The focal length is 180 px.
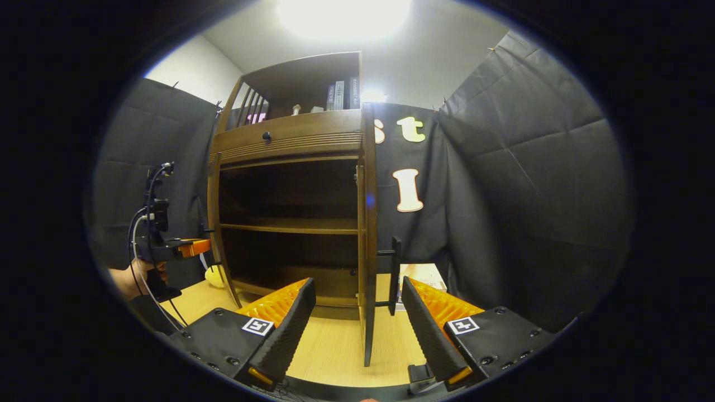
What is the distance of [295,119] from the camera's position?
1.532 ft

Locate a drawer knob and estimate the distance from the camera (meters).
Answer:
[267, 135], 0.450 meters

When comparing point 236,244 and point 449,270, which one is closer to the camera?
point 236,244

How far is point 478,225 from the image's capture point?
78.9 cm

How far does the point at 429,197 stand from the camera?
1.20 m

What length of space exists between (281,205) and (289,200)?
52 mm

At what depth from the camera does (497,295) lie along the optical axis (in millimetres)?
550

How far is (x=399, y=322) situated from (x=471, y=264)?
1.936 ft

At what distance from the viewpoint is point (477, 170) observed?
79.6cm

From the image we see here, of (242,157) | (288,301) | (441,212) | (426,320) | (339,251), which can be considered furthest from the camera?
(441,212)

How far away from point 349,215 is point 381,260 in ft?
1.83

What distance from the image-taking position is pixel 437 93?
1281mm

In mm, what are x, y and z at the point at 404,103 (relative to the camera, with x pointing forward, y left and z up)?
(1347, -416, 1052)

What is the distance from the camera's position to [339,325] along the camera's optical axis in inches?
18.67

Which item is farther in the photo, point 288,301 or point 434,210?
point 434,210

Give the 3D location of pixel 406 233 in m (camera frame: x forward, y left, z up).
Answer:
(1.196, -0.333, -0.219)

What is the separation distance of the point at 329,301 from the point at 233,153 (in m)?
0.64

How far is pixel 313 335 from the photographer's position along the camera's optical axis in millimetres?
414
